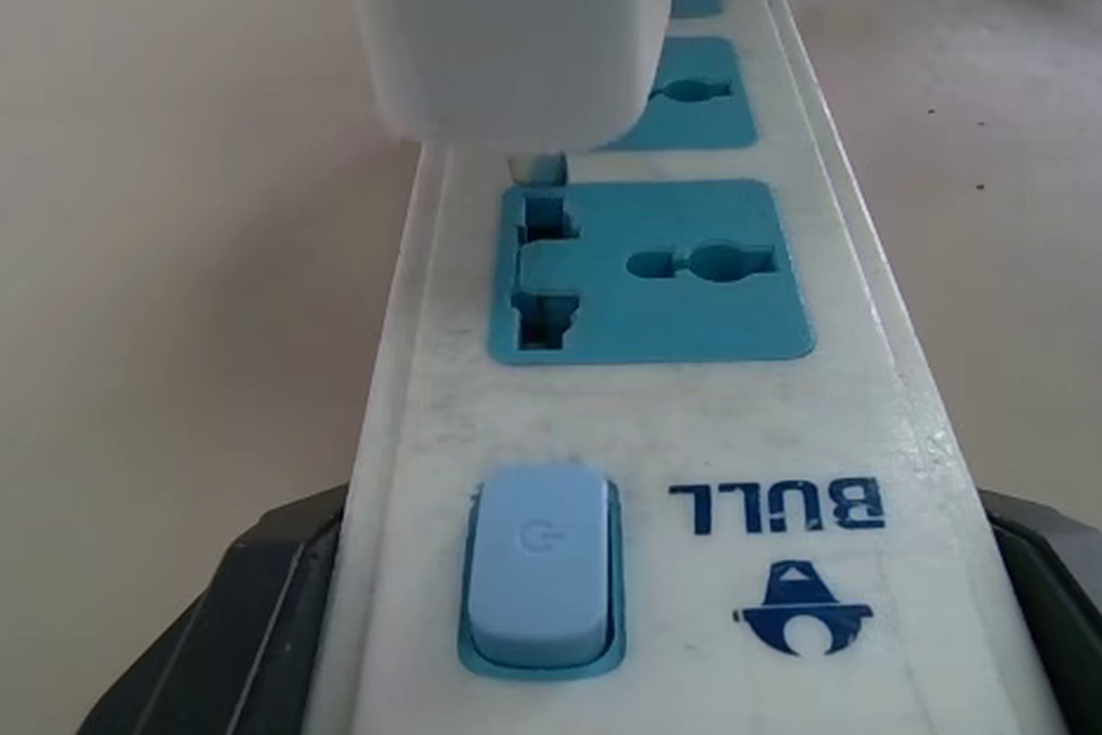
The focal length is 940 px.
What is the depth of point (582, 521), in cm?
7.6
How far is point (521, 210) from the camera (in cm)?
11.0
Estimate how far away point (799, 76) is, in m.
0.14
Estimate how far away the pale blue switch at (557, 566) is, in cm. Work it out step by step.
Real size ≈ 1.1 cm
Opposite edges: (469, 566), (608, 566)
Apparent size = 608 - 469 = 139 px
Distance = focal length × real size / apparent size = 940 × 1.1 / 139 = 7.4 cm
